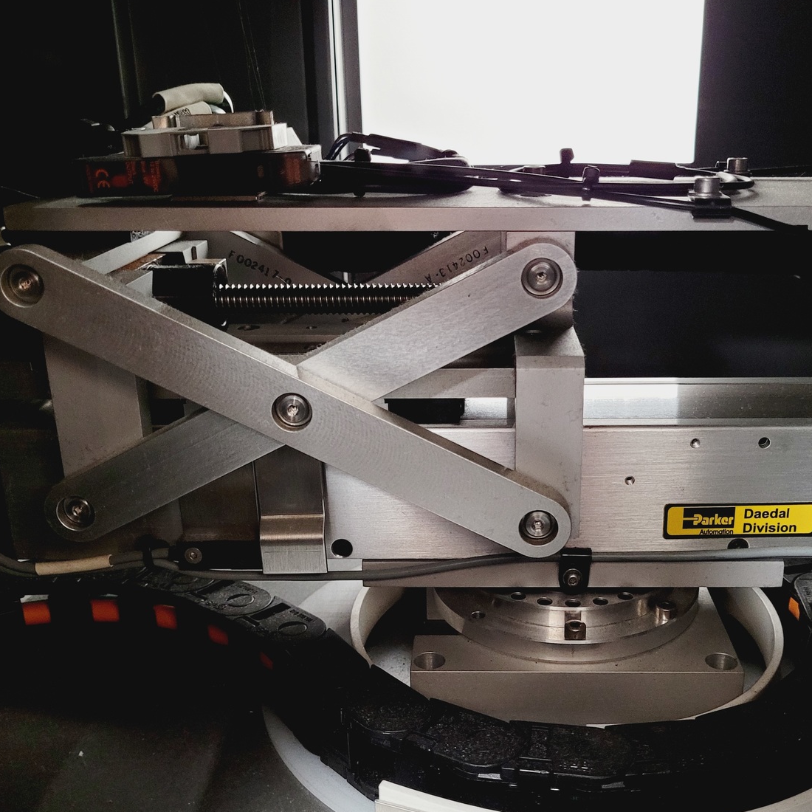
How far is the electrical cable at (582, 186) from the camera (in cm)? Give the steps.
Edges: (321, 183), (806, 225)
Actual span ≈ 19.4 cm
Span in pixels = √((806 − 321)² + (225 − 183)²) = 487 px
Focal length ≈ 960 px
Distance from the camera = focal length × actual span / span in pixels = 960 × 19.4 / 487 = 38.2 cm
